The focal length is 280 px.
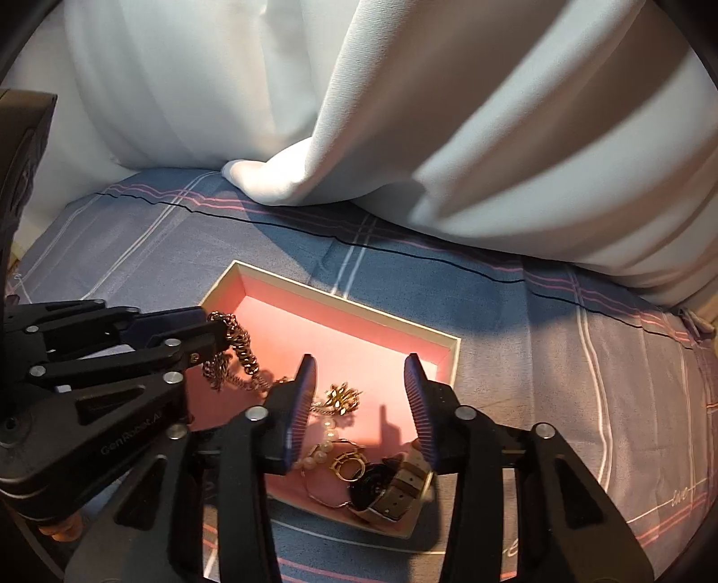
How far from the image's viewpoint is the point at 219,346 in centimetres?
12.9

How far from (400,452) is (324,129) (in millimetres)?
222

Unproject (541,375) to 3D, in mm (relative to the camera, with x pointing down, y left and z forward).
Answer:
(83, -178, 216)

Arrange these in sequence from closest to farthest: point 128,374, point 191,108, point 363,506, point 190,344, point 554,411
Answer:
point 128,374
point 190,344
point 363,506
point 554,411
point 191,108

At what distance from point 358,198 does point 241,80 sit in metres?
0.215

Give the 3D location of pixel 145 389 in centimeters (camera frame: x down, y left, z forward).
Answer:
(2.9, 6.3, 6.0)

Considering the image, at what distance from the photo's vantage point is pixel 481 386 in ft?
0.702

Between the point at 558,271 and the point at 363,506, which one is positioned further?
the point at 558,271

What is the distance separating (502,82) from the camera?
11.4 cm

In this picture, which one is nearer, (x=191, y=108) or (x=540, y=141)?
(x=540, y=141)

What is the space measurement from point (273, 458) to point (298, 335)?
179 millimetres

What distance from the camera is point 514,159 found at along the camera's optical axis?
0.166m

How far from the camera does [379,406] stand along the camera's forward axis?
0.205 m

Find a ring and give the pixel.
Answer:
[348, 466]

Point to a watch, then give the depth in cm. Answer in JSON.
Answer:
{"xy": [385, 485], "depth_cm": 13.0}

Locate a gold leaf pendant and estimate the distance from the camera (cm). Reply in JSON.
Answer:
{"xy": [343, 397], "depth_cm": 20.2}

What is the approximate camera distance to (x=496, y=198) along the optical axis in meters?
0.206

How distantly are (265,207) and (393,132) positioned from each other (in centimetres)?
23.5

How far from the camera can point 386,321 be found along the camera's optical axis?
0.684 feet

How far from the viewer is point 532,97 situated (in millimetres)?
110

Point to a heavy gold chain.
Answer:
[241, 352]
